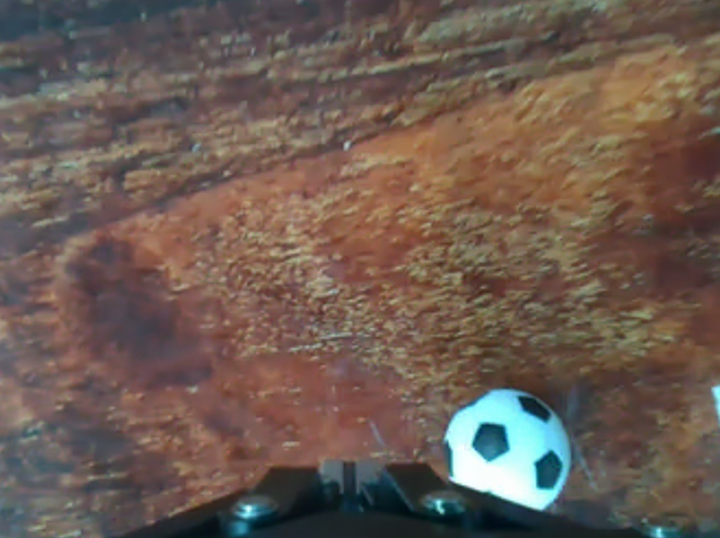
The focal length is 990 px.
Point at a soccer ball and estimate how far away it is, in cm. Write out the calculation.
Pixel: (504, 440)
Edges: (449, 424), (569, 464)
Span in pixels = sqrt((569 - 449)**2 + (464 - 424)**2) = 126 px
Physical span ~ 3.5 cm
Distance from the camera = focal length * physical span / span in pixels = 990 * 3.5 / 126 = 27.5 cm
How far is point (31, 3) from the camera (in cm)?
29.0
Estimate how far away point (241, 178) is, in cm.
29.5
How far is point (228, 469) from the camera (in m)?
0.302
